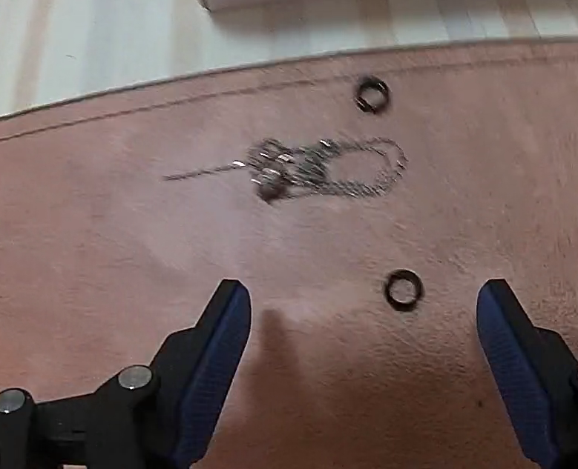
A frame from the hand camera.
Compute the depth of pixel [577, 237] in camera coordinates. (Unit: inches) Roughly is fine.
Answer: 6
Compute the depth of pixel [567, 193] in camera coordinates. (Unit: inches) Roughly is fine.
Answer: 6
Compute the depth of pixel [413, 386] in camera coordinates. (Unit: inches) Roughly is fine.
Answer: 6
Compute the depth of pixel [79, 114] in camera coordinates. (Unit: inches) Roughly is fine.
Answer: 7
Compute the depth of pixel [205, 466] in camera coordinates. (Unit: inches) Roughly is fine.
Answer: 6
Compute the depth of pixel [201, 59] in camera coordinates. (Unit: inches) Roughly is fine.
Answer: 7
